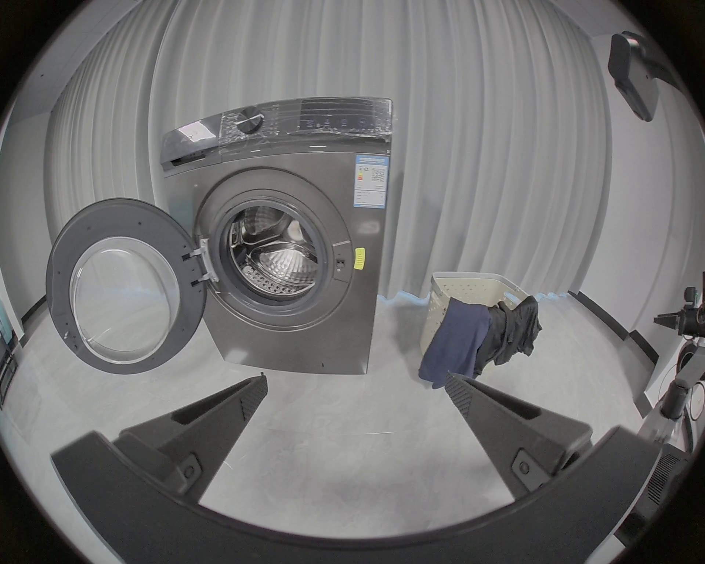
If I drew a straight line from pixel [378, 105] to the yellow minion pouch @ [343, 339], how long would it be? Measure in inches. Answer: No yellow minion pouch in view
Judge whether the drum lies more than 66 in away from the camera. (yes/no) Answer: No
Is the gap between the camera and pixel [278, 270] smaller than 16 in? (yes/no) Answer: No
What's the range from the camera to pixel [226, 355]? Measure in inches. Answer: 25.8
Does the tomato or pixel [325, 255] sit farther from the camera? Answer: No tomato in view
